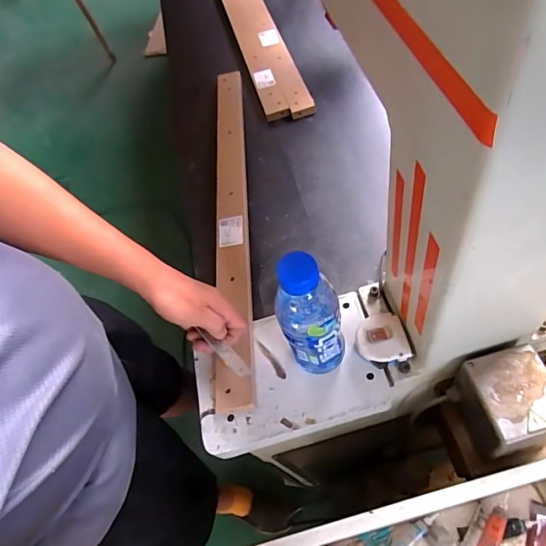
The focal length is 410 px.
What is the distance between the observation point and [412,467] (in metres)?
0.777

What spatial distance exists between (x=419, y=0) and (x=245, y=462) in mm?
1142

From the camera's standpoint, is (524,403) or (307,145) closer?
(524,403)

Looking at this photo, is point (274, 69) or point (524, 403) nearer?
point (524, 403)

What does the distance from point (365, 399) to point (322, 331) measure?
0.463ft

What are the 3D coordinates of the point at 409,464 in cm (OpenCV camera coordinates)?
(26.9, 37.7, 77.4)

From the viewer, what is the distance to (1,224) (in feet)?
1.404

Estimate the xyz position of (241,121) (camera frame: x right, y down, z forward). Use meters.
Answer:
(-0.059, -0.309, 0.874)

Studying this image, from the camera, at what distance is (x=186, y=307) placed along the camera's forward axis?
0.483 metres

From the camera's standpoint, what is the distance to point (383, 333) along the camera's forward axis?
1.716 ft

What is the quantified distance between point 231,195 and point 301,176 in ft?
0.430

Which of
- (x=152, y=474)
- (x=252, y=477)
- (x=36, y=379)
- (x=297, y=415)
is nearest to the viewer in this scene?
(x=36, y=379)

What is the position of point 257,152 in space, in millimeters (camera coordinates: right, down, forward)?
(-26, -238, 835)

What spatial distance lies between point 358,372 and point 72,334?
13.15 inches

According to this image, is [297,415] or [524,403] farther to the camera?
[297,415]

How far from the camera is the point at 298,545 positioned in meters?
0.459

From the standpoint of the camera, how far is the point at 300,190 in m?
0.730

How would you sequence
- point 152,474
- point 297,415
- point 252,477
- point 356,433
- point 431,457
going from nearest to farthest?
1. point 297,415
2. point 152,474
3. point 356,433
4. point 431,457
5. point 252,477

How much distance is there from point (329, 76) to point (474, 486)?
80.8 cm

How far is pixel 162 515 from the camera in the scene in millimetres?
599

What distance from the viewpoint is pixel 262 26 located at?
1.004 metres

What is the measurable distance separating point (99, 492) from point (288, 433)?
217 millimetres

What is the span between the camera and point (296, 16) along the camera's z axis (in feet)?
3.510
